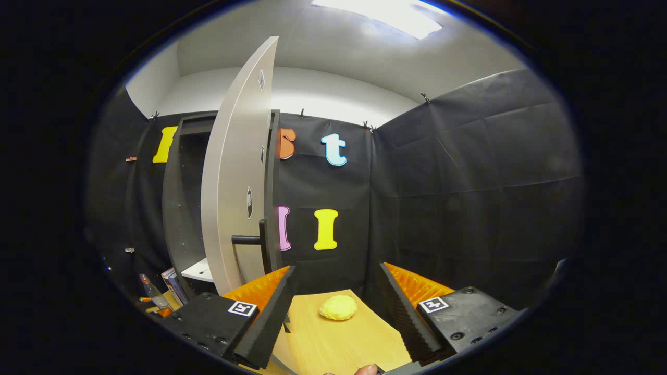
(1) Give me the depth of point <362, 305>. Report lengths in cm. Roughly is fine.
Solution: 63 centimeters
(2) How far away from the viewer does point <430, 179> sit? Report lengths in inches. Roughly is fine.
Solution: 29 inches
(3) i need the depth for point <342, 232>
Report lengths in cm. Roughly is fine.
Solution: 105 centimeters
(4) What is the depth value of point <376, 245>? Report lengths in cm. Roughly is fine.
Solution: 104 centimeters
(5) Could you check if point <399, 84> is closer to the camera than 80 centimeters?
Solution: no
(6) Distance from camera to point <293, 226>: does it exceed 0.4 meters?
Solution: yes
